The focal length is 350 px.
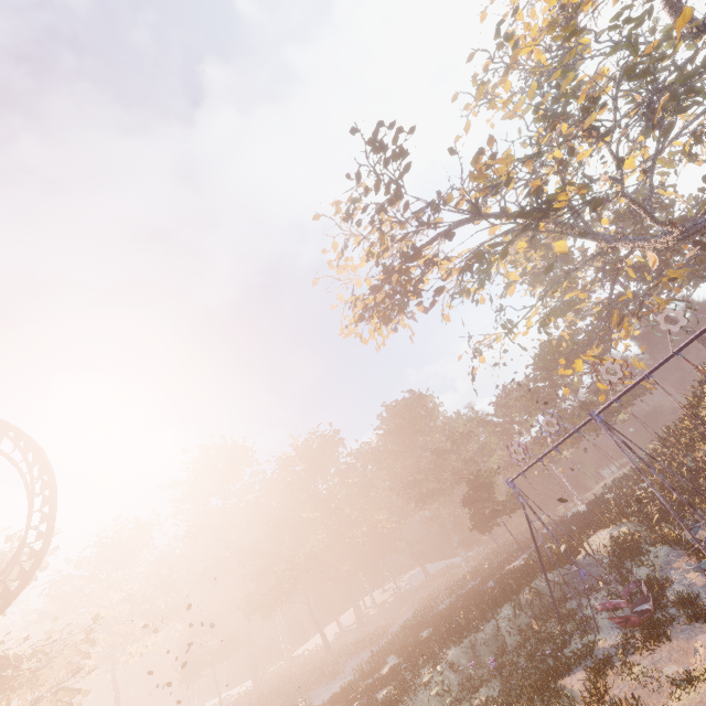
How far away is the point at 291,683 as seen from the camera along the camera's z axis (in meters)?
42.5

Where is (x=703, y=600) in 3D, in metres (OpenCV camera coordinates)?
(11.88, 8.40, 11.98)

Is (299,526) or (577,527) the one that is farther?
(299,526)

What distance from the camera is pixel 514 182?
2303 cm

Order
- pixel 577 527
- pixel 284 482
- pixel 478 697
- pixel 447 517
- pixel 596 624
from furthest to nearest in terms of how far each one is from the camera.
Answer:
pixel 447 517 → pixel 284 482 → pixel 577 527 → pixel 478 697 → pixel 596 624

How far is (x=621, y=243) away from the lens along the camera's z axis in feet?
68.4

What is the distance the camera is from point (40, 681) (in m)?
22.6

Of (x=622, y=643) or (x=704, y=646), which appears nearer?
(x=704, y=646)

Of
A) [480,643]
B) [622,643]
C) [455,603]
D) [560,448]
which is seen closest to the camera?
[622,643]

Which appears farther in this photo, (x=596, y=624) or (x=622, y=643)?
(x=596, y=624)

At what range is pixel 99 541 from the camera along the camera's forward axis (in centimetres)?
5066

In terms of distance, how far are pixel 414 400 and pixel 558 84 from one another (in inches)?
1740

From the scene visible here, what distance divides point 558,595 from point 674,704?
13591 millimetres

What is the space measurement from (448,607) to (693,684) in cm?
2900

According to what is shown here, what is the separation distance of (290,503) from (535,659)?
57349 millimetres

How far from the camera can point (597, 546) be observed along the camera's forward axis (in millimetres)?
21203

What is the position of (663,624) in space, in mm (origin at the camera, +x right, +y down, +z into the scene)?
(10467, 9166, 11898)

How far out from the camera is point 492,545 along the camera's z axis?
69.4 meters

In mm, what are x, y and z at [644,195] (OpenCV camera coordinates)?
(33502, -18049, 40531)

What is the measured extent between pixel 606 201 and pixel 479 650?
24.7 meters

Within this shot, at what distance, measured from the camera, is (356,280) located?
1021 inches

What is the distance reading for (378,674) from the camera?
83.0 ft

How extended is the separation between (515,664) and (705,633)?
25.8 ft
